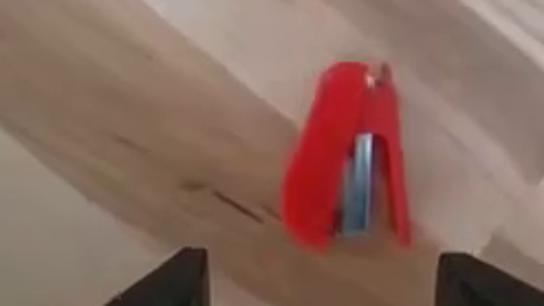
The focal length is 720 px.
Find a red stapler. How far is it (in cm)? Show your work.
Position in the image: (346, 157)
Edges: (338, 65), (347, 236)
Apparent span = sqrt((347 - 338)^2 + (236 - 65)^2) = 171 px
Physical span ≈ 3.7 cm
Distance from the camera = focal length * physical span / apparent span = 720 * 3.7 / 171 = 15.6 cm
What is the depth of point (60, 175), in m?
0.17
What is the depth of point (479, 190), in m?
0.16
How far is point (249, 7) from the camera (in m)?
0.16
